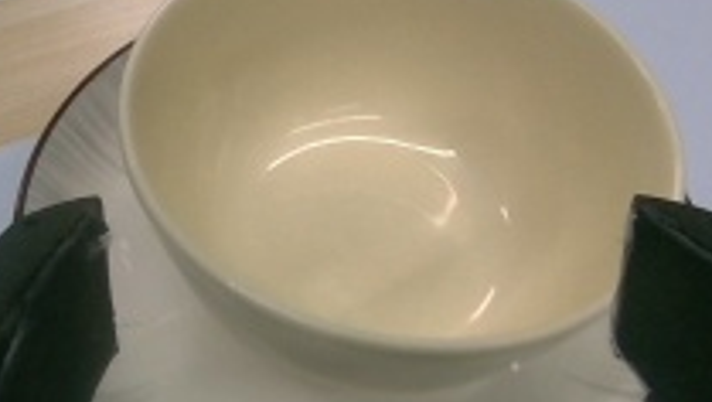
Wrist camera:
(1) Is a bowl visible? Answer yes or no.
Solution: Yes
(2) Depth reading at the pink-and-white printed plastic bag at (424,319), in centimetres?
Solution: No pink-and-white printed plastic bag in this image
